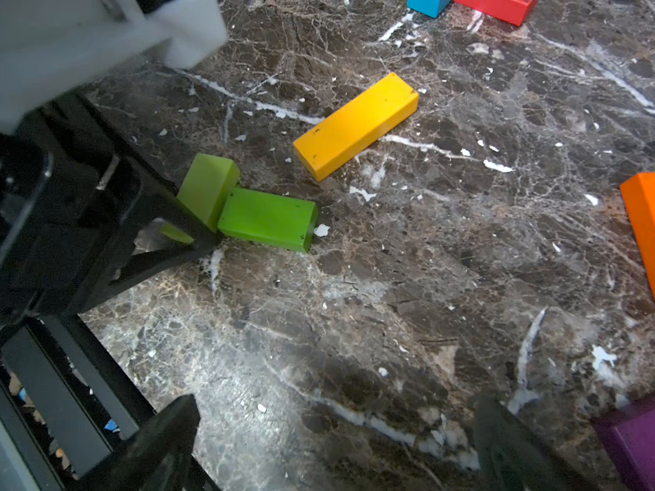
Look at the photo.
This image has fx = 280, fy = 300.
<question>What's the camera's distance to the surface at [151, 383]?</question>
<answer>Roughly 16.8 cm from the viewpoint.</answer>
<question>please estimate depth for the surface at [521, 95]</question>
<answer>About 20.2 cm from the camera.</answer>
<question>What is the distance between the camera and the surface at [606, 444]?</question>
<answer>It's 12.7 cm away.</answer>
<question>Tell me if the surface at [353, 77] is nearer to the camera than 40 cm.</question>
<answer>yes</answer>
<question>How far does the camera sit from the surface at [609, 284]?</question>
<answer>15.3 cm or so.</answer>
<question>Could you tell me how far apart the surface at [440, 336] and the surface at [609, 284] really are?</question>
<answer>Looks like 10.0 cm.</answer>
